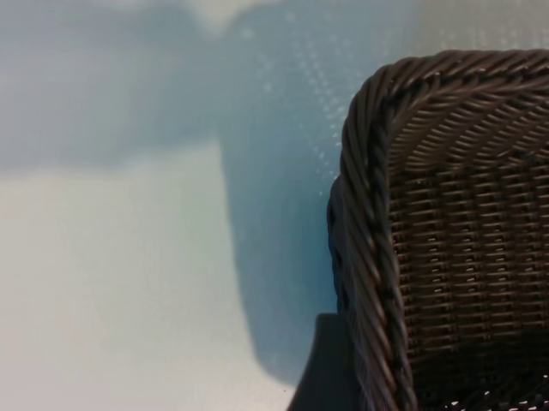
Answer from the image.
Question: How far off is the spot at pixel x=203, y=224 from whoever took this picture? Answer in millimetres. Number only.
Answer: 217

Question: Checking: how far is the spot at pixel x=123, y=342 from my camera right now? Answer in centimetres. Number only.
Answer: 21.3

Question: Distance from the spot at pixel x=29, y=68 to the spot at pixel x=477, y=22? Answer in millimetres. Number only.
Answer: 224

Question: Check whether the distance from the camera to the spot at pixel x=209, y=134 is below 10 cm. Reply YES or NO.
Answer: NO

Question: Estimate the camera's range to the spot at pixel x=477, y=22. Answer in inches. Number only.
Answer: 9.3

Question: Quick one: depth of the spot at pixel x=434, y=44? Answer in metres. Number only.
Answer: 0.233

